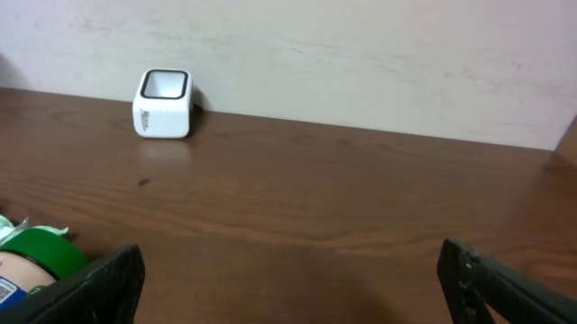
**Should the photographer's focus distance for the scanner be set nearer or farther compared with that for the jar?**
Farther.

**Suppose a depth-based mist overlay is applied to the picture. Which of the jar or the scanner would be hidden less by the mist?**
The jar.

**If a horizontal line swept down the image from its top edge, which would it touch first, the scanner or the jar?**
The scanner.

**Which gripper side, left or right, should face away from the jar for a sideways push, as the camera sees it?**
Right.

